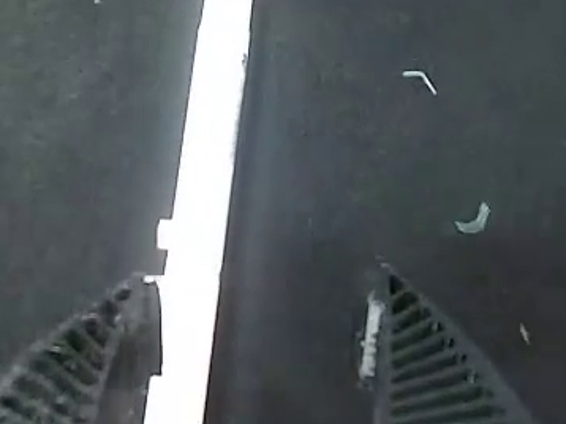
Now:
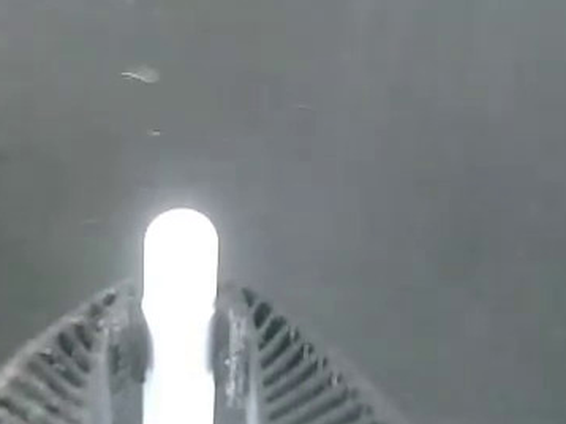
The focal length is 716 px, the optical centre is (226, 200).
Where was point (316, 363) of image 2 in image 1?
on the gripper
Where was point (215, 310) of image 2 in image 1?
moved
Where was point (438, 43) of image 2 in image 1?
out of view
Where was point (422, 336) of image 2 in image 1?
out of view
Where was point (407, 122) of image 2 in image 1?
out of view
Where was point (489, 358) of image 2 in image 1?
out of view
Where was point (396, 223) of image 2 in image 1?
out of view
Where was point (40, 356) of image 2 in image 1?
on the gripper
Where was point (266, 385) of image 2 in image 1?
on the gripper
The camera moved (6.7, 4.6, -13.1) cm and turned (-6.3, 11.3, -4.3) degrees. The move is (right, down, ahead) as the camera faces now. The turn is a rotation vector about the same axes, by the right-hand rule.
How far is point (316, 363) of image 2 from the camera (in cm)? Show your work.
Match in image 1: it moves with the camera, so can't triangulate
Depth ≈ 10.7 cm
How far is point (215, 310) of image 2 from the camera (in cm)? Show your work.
Match in image 1: it moved, so can't triangulate
Depth ≈ 12.8 cm
